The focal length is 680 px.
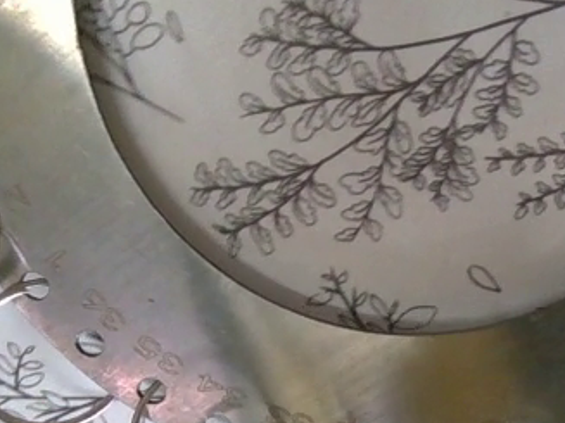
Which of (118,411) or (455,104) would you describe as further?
(118,411)

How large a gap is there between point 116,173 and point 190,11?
0.024 meters

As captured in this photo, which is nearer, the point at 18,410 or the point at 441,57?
the point at 441,57

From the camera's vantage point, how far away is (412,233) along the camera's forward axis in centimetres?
9.5

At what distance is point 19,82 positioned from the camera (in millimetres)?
96

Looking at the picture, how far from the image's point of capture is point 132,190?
0.319ft

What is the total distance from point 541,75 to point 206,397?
67 mm

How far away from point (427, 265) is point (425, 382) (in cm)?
1.8

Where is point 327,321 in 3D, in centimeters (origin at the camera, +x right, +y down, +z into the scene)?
(0.7, 1.6, 9.8)

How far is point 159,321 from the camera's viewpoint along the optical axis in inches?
3.99

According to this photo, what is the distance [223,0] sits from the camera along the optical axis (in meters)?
0.091

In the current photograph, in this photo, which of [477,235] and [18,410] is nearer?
[477,235]

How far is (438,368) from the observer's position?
3.77 inches

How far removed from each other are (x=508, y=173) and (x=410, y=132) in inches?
0.57

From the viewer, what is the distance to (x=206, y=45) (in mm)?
93

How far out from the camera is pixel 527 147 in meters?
0.089

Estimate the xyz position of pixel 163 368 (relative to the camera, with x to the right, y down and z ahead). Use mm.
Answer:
(-18, 24, 103)

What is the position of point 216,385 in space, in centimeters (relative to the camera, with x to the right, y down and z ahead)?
(-1.0, 2.7, 10.2)

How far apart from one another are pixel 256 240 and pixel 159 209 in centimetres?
1.5

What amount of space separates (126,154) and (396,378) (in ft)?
0.166

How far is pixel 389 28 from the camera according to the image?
0.089 meters
